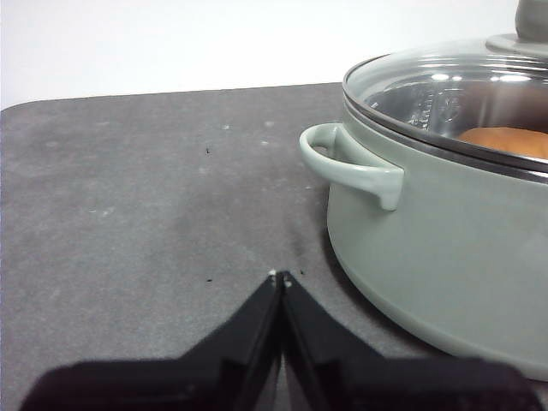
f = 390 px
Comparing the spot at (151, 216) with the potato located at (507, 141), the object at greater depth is the spot at (151, 216).
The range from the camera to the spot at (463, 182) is 18 centimeters.
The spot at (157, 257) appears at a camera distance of 33 centimeters.
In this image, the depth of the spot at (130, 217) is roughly 38 centimeters.
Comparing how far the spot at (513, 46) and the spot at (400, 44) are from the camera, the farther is the spot at (400, 44).
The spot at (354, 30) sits 72 centimeters from the camera.
